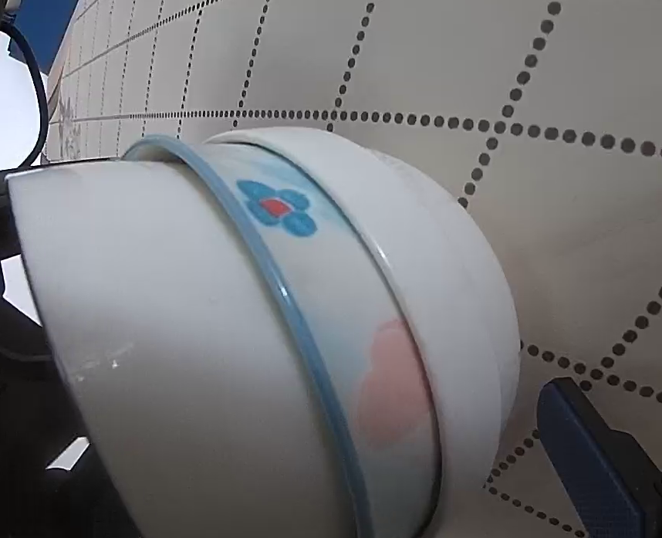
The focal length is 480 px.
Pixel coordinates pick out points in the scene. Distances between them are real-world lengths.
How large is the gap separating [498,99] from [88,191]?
0.10 metres

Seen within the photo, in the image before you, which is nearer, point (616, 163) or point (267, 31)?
point (616, 163)

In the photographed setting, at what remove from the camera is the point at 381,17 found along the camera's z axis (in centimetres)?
12.9

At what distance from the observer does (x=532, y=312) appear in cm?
11.6

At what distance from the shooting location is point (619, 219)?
0.09m

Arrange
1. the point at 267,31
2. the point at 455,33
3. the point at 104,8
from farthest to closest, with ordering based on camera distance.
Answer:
1. the point at 104,8
2. the point at 267,31
3. the point at 455,33

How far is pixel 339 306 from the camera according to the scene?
0.07m

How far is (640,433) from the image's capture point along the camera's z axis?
9.7 centimetres

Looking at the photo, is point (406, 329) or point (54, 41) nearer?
point (406, 329)

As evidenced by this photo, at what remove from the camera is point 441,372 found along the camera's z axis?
7.2 centimetres

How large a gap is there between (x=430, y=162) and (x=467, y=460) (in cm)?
8.3

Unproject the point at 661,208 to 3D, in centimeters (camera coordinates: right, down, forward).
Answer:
(7.1, -1.3, 8.4)

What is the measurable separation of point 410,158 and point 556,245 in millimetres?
51

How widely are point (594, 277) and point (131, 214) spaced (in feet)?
0.33

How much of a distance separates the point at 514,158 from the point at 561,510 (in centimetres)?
10.6

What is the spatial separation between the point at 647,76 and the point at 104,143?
411mm

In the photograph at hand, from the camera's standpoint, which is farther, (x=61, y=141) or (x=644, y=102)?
(x=61, y=141)

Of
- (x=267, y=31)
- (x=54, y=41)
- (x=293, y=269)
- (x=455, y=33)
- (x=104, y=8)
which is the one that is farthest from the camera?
(x=54, y=41)

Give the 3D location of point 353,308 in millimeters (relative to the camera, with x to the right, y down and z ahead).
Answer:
(3, 6, 68)

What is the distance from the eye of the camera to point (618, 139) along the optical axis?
0.09 meters

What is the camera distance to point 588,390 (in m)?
0.11

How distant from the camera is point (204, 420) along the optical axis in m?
0.06

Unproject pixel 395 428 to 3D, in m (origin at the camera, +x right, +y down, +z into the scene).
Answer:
(0.009, 0.023, 0.067)
